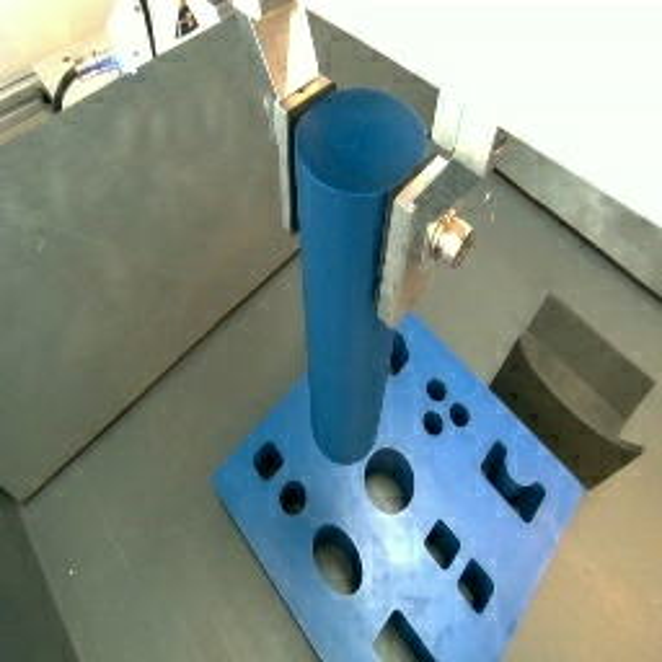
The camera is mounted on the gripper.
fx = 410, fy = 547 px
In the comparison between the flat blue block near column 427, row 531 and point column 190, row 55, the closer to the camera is the flat blue block near column 427, row 531.
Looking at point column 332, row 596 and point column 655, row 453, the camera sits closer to point column 332, row 596.
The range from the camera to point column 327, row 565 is 14 inches.
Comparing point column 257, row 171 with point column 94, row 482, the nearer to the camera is point column 94, row 482.
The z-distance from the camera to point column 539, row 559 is 13 inches.
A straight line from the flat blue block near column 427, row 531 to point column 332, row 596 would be 3 inches long.
